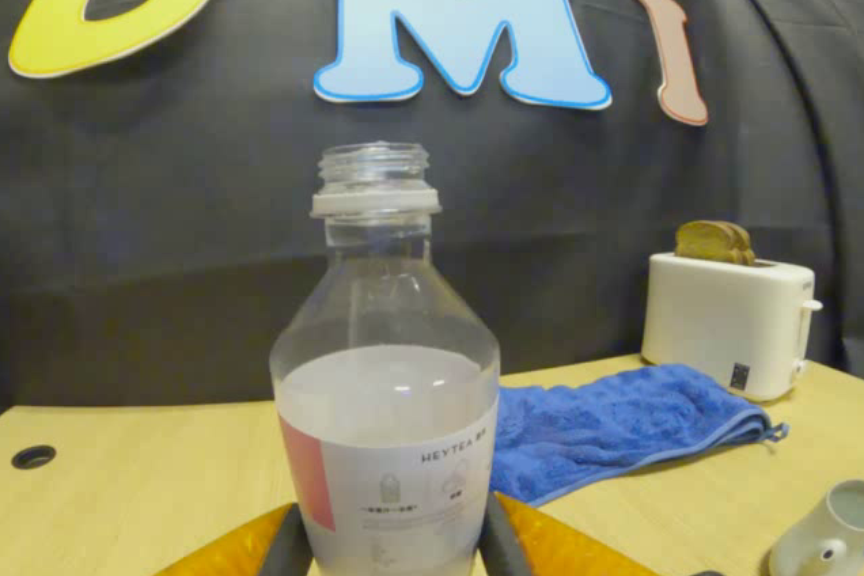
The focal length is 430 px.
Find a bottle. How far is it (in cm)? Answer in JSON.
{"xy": [387, 352], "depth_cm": 9.5}
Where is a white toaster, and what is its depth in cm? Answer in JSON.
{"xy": [726, 311], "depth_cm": 38.9}
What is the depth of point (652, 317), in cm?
51.6
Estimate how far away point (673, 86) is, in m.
0.483
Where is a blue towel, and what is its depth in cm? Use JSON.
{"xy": [654, 413], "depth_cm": 34.4}
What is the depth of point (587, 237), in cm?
51.3
